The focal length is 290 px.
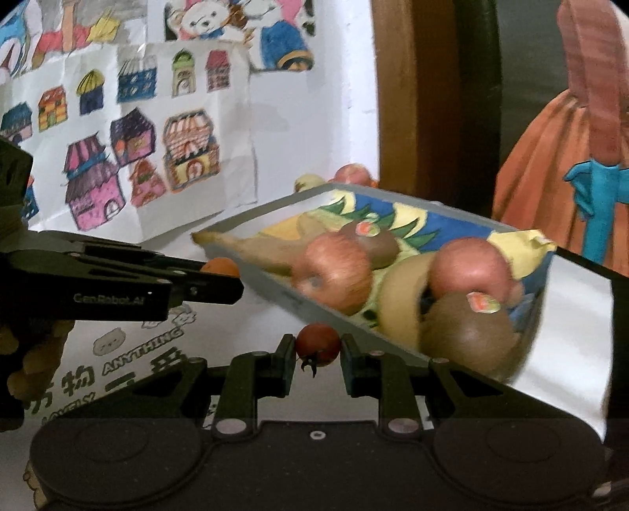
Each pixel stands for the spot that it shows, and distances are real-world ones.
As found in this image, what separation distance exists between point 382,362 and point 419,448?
0.045 m

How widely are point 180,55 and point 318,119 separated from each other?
262 millimetres

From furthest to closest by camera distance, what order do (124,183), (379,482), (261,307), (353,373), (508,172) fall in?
(508,172) > (124,183) > (261,307) > (353,373) > (379,482)

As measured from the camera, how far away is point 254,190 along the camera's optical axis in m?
0.429

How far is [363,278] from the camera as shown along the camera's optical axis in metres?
0.211

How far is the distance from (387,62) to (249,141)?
0.890 ft

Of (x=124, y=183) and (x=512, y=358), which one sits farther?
(x=124, y=183)

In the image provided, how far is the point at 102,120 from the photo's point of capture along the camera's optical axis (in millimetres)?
236

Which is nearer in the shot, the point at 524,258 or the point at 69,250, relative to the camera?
the point at 69,250

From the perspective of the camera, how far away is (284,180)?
463 millimetres

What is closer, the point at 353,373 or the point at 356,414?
the point at 353,373

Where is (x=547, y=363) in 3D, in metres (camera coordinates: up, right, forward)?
(-0.071, 0.179, 0.168)

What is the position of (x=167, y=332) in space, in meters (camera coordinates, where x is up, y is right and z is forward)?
(-0.054, -0.134, 0.235)

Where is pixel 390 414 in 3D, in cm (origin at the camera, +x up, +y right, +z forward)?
(-3.3, 1.7, 6.1)

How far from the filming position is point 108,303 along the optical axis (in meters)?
0.101

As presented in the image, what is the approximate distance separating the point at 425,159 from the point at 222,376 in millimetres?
506

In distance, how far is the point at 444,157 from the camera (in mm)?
522

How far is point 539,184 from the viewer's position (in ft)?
1.530

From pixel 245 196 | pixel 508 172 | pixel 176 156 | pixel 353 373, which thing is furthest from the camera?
pixel 508 172

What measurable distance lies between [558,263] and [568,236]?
0.290 meters

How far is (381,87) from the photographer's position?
42.6 cm

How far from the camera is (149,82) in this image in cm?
25.8

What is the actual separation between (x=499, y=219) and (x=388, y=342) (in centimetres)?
58.2
